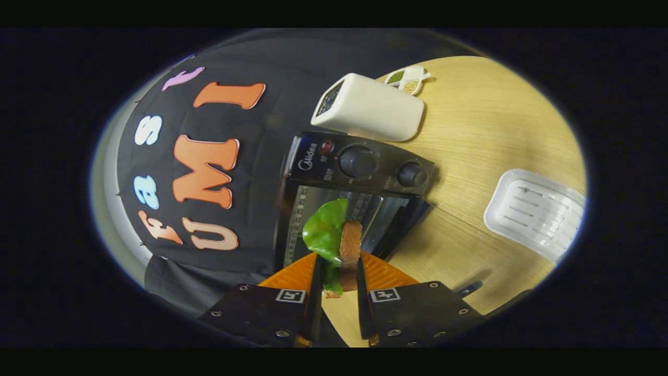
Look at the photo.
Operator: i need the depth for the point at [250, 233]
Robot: 76.0 cm
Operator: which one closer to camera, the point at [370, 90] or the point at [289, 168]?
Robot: the point at [289, 168]
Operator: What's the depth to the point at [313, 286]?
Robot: 8.8 cm
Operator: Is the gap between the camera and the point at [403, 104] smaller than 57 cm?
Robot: yes
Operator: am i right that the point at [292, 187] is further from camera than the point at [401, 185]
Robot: no
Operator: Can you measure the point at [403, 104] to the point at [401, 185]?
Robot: 16.3 cm
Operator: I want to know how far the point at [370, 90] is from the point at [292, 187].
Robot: 20.0 cm
